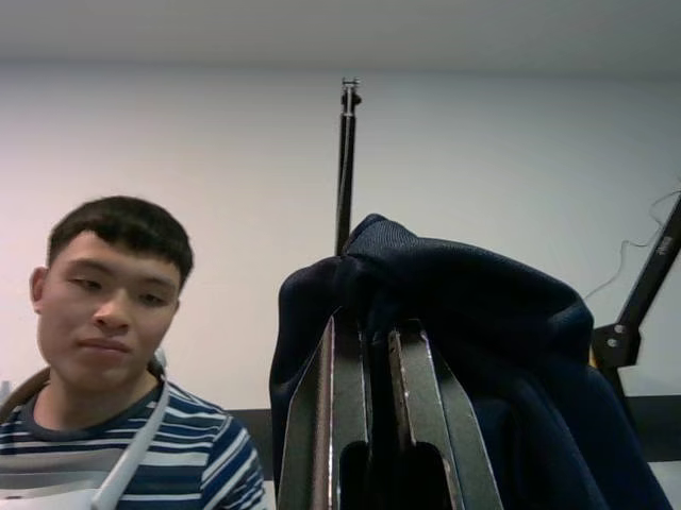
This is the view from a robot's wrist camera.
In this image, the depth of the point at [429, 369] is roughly 0.08 meters.
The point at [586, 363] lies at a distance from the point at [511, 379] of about 0.02 meters.
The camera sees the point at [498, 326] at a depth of 0.10 meters.
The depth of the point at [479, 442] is 0.07 meters.
